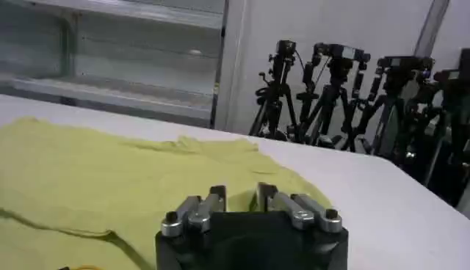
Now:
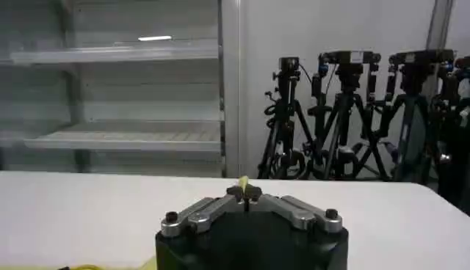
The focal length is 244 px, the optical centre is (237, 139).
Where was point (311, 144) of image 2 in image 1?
[294, 128]
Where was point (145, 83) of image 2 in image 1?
[142, 46]
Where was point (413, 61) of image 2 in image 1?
[397, 65]
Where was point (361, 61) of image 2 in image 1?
[352, 58]
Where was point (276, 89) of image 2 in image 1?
[270, 71]
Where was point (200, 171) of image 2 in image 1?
hidden
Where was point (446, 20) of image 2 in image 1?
[434, 36]
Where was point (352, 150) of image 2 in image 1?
[331, 141]
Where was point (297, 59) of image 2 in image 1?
[294, 43]
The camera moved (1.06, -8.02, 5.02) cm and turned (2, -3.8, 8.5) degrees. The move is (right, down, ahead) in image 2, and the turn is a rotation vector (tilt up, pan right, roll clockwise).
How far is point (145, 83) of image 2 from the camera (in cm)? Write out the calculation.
In image 1: (142, 46)
Lens distortion: small
With the camera's turn undone = (142, 46) rotated by (-2, 3.8, -8.5) degrees = (150, 71)
Disparity in y = 71 - 83 = -12 px
Pixels from centre = 71 - 139 = -68 px
Depth = (focal length · move down - pixels from centre · move ahead) / disparity = (244 · (-8.02) - (-68) · 5.02) / (-12) = (-1956.88 - (-341.36)) / (-12) = -1615.52 / (-12) = 134.6 cm
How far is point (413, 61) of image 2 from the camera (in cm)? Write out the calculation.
In image 1: (397, 65)
Lens distortion: small
With the camera's turn undone = (397, 65) rotated by (-2, 3.8, -8.5) degrees = (406, 46)
Disparity in y = 46 - 61 = -15 px
Pixels from centre = 46 - 139 = -93 px
Depth = (focal length · move down - pixels from centre · move ahead) / disparity = (244 · (-8.02) - (-93) · 5.02) / (-15) = (-1956.88 - (-466.86)) / (-15) = -1490.02 / (-15) = 99.3 cm
